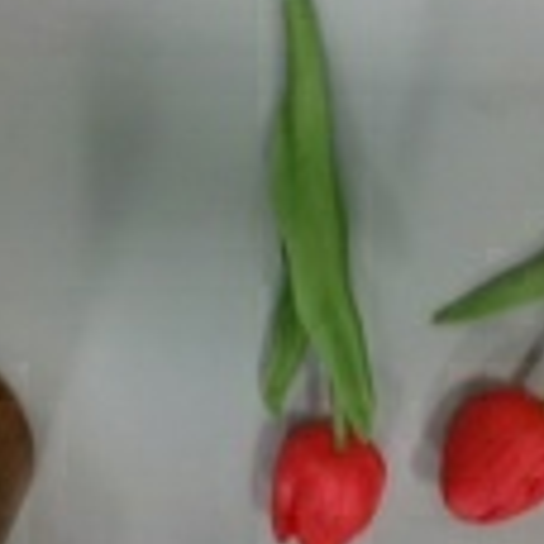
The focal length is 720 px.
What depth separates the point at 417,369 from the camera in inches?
9.06

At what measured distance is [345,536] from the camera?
0.22 metres

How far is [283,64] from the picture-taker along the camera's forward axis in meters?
0.20

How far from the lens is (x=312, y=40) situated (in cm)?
18.5

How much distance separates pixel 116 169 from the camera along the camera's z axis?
0.684ft

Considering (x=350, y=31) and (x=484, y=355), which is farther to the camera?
(x=484, y=355)

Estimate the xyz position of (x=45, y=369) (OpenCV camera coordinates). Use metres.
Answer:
(-0.072, 0.031, 0.234)

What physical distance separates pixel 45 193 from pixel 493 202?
0.424 ft

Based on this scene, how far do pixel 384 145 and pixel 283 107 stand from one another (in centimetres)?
3.1

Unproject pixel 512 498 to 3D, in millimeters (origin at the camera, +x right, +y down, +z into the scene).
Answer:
(72, 68, 213)

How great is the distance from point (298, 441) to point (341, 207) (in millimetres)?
76

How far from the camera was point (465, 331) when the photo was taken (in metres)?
0.23

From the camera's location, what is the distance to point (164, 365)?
23.2cm

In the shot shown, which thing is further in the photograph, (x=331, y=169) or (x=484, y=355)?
(x=484, y=355)

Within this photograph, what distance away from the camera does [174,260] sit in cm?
21.8

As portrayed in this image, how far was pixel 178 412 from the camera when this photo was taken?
239 mm

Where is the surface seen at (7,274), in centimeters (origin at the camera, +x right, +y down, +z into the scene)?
(-7.9, 0.1, 22.2)

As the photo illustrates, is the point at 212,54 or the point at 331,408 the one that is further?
the point at 331,408

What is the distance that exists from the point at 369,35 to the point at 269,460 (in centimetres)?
13.9

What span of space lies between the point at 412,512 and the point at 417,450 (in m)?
0.03

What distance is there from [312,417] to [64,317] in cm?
8.5
